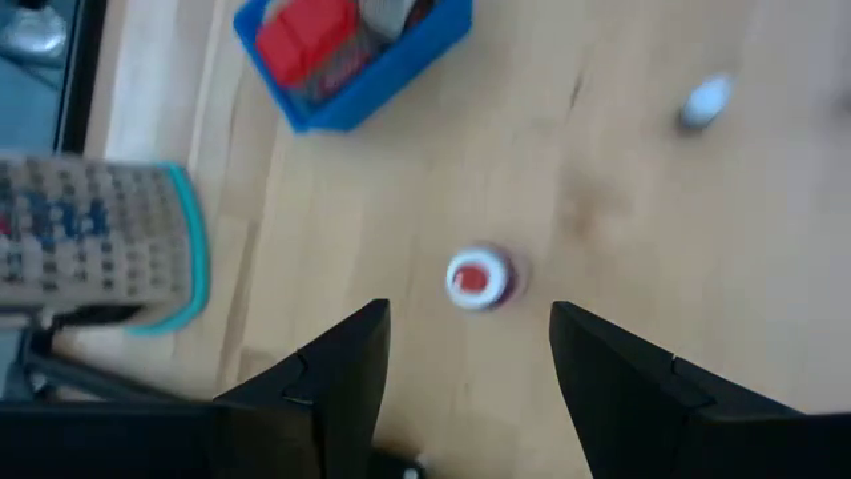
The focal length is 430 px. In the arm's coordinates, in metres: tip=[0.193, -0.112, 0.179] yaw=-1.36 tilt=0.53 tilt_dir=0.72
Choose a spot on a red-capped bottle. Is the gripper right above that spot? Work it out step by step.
Red-capped bottle: pixel (475, 278)
Spot straight below the gripper: (524, 302)
Gap right in the picture ≈ -0.016 m
Gap up in the picture ≈ 0.014 m
Picture right, in the arm's axes = (cos(yaw), sin(yaw)) = (cos(-1.36), sin(-1.36)) = (0.209, -0.978)
Picture up, in the arm's axes = (-sin(yaw), cos(yaw)) = (0.978, 0.209)
Move = gap right × picture right + gap up × picture up = -0.016 × (0.209, -0.978) + 0.014 × (0.978, 0.209) = (0.010, 0.019) m
Goal = tip + move = (0.193, -0.112) + (0.010, 0.019) = (0.203, -0.093) m
Length of the move = √(0.010² + 0.019²) = 0.021 m
Lined up (within 0.02 m)? 0.021 ≥ 0.02, so no
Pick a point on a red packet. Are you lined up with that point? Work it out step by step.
Red packet: pixel (306, 32)
Spot straight below the gripper: (524, 302)
Gap right in the picture ≈ -0.117 m
Gap up in the picture ≈ 0.163 m
Picture right, in the arm's axes = (cos(yaw), sin(yaw)) = (cos(-1.36), sin(-1.36)) = (0.209, -0.978)
Picture up, in the arm's axes = (-sin(yaw), cos(yaw)) = (0.978, 0.209)
Move = gap right × picture right + gap up × picture up = -0.117 × (0.209, -0.978) + 0.163 × (0.978, 0.209) = (0.135, 0.148) m
Goal = tip + move = (0.193, -0.112) + (0.135, 0.148) = (0.328, 0.036) m
Length of the move = √(0.135² + 0.148²) = 0.200 m
Lined up (within 0.02 m)? 0.200 ≥ 0.02, so no
